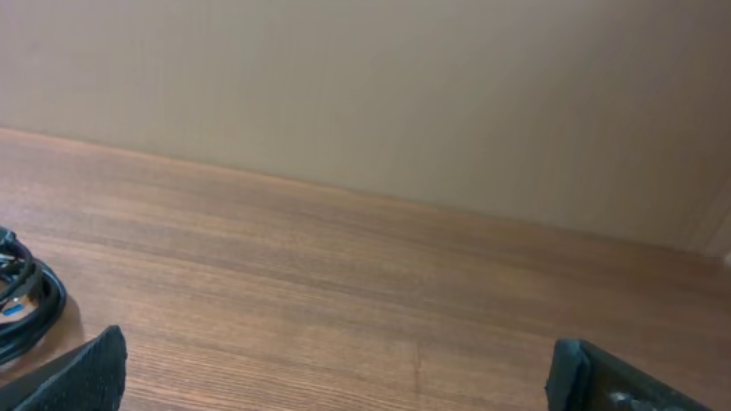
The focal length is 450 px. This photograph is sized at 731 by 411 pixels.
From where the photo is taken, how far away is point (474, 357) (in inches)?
14.95

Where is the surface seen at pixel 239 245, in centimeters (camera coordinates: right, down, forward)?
(-13.0, 4.0, 45.8)

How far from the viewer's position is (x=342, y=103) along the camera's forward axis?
1.935 feet

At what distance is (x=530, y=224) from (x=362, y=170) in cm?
25.2

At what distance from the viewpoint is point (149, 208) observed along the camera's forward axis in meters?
0.484

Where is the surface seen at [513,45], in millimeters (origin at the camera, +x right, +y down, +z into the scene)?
(182, -198, 559)

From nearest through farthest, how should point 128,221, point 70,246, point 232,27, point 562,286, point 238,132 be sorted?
point 70,246 → point 128,221 → point 562,286 → point 232,27 → point 238,132

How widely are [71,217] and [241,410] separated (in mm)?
291

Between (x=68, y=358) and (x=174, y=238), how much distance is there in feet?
1.297

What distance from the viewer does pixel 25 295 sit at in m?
0.310

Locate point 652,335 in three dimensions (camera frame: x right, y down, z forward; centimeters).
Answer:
(28.5, 12.9, 46.2)

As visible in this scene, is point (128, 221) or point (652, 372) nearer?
point (652, 372)

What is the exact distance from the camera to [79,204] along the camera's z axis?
0.465m

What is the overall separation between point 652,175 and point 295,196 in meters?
0.487

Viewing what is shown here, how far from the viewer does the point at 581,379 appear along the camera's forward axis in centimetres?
9.0

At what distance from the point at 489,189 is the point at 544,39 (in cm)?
20.5

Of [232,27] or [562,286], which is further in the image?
[232,27]

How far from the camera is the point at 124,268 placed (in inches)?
15.31

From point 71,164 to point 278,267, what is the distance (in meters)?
0.320

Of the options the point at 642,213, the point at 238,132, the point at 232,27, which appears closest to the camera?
the point at 232,27

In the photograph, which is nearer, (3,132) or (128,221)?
(128,221)

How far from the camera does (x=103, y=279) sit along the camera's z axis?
37.1 centimetres

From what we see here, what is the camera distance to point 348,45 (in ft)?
1.833
